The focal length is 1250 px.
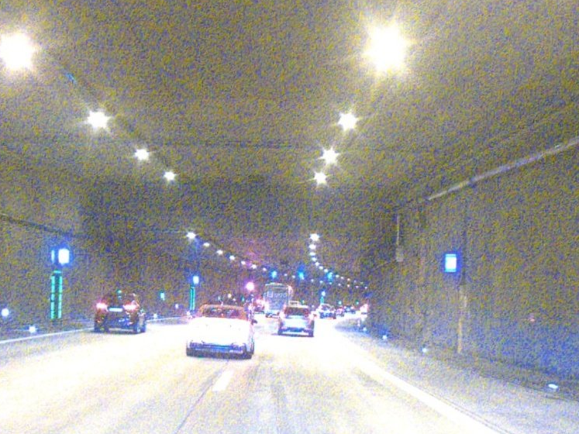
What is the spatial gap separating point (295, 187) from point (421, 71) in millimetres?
40000

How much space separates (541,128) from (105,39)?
10.3 m

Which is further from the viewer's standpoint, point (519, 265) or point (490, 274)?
point (490, 274)

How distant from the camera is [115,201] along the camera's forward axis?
2588 inches

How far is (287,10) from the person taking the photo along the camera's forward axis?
65.2 ft

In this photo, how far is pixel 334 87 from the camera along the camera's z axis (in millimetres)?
28565

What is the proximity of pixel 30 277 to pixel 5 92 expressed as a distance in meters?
19.9

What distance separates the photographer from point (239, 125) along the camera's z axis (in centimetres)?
3650

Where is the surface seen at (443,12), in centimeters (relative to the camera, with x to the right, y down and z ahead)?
(232, -292, 1901)

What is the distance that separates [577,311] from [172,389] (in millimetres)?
9629

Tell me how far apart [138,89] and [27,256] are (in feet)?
69.7

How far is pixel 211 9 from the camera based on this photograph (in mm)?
19992

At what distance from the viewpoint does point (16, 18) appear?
2121 cm

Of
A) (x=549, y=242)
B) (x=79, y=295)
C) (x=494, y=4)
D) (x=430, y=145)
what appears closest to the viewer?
(x=494, y=4)

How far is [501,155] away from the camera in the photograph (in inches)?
1406

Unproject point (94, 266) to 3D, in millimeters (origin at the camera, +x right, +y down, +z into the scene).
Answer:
(-10198, 2507, 65772)

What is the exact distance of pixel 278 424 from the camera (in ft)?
51.8

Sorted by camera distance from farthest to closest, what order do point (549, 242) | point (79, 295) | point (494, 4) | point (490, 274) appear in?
point (79, 295)
point (490, 274)
point (549, 242)
point (494, 4)

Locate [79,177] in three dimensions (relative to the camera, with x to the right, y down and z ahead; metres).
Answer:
(-9.77, -1.72, 58.60)

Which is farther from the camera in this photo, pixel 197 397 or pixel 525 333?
pixel 525 333

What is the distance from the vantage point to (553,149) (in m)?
27.7

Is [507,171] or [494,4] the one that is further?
[507,171]

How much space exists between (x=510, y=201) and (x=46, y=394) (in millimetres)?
18107
